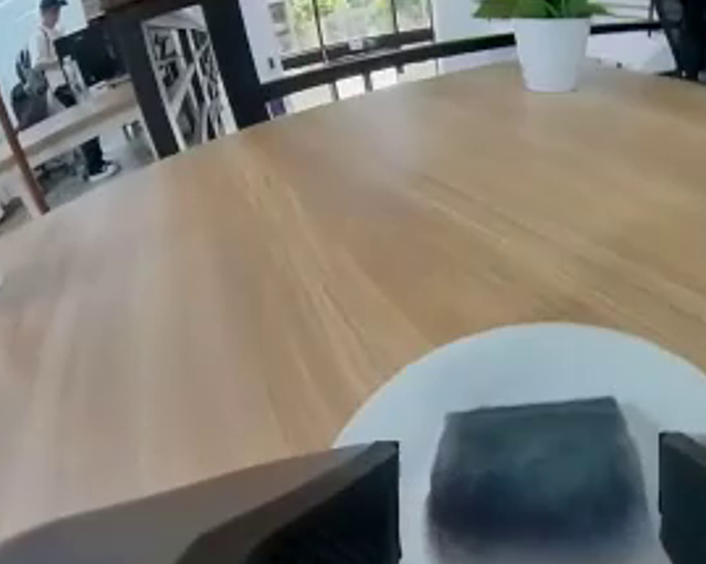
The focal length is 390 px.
Input: Locate a white plate with one point.
Output: (560, 365)
Input: Which object, pixel (628, 90) or pixel (573, 255), has more distance to the camera?
Output: Pixel (628, 90)
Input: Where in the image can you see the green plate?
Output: Not in view
Input: The potted green plant is how far from the camera (centimetres)?
Output: 39.1 centimeters
